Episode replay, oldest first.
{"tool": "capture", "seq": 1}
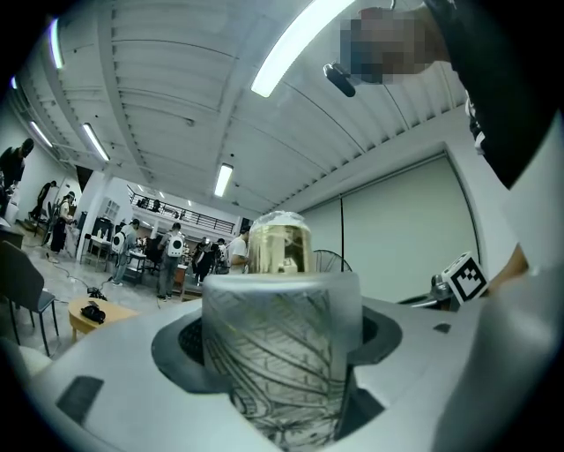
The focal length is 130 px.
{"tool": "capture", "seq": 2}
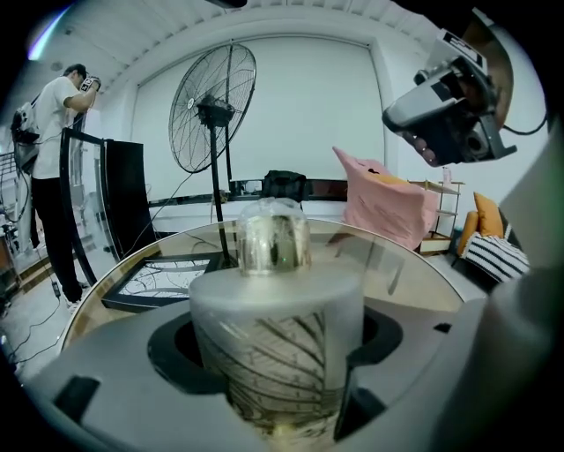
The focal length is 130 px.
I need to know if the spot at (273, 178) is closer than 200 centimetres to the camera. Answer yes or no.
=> Yes
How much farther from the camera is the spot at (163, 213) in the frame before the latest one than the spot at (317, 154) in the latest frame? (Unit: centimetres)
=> 430 centimetres
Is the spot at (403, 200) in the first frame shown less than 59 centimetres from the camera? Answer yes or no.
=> No
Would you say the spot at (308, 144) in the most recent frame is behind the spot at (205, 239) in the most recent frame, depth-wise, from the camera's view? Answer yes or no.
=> Yes
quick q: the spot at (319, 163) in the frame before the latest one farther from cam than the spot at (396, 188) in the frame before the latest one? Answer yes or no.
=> Yes
